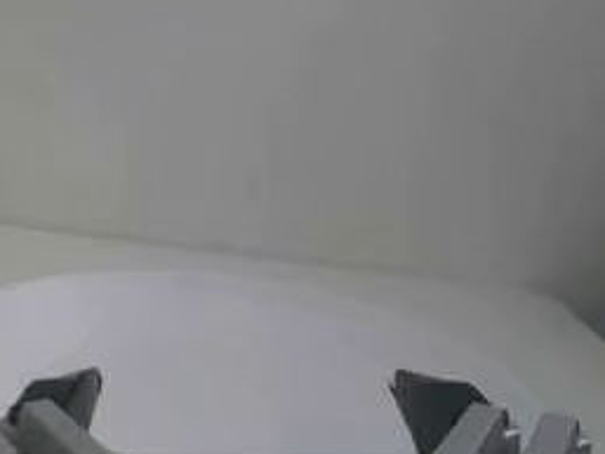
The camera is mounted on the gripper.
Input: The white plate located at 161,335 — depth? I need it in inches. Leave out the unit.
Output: 17.4
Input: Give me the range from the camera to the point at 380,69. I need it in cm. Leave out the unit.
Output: 61.9
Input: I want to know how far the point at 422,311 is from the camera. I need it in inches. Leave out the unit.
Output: 23.5
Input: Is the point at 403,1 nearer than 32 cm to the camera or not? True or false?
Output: false
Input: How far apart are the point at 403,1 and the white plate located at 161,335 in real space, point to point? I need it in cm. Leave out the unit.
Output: 32.9
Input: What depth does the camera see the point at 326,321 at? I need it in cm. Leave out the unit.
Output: 48.7
